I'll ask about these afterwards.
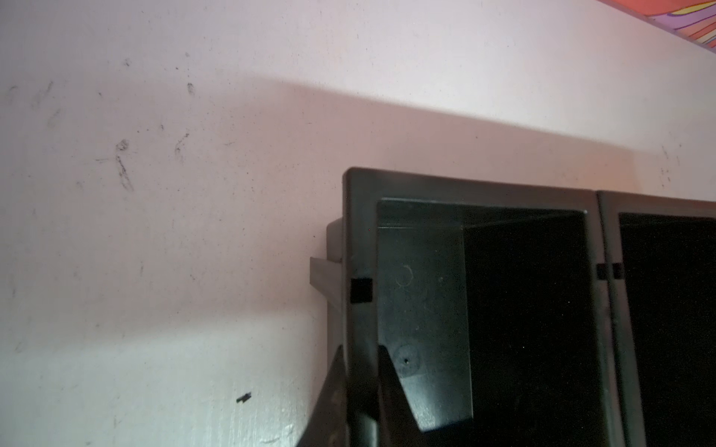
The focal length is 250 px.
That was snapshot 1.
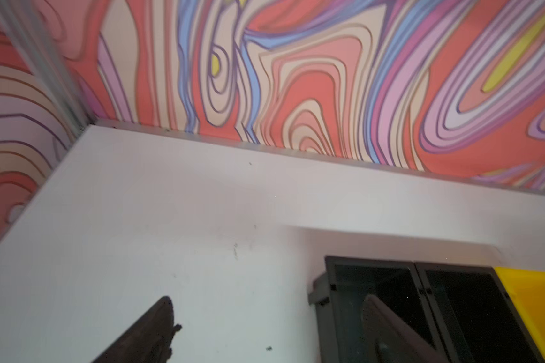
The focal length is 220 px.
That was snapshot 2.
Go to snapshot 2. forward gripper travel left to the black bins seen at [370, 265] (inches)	5
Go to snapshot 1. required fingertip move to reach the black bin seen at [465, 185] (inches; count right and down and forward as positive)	(+2, -2, +1)
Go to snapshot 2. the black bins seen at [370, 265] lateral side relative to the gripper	right
